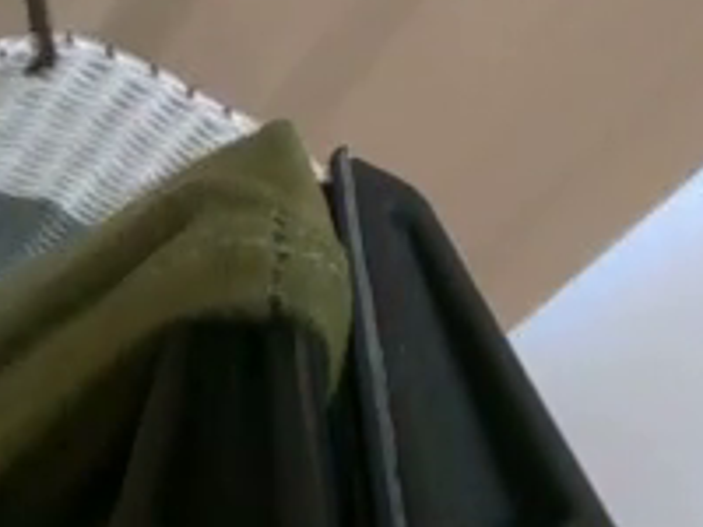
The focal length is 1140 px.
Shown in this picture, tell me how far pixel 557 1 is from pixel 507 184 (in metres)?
0.207

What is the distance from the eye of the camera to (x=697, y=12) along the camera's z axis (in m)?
1.076

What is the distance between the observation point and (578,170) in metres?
1.189

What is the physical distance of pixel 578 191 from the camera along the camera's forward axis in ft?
3.939

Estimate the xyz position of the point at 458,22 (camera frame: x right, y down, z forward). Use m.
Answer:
(0.098, -0.228, 1.096)

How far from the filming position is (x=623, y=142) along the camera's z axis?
1.166 metres

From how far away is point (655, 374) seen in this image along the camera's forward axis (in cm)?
107.6

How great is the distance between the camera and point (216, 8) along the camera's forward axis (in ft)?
3.338

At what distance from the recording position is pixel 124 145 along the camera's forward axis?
829 mm

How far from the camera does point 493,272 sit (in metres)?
1.278

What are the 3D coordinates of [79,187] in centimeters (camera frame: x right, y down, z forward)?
(-20.3, -5.6, 83.1)

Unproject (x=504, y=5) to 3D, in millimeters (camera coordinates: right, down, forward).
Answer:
(139, -241, 1083)

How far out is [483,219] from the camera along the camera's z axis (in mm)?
1257

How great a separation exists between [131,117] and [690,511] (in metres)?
0.574

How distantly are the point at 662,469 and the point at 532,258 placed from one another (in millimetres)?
294
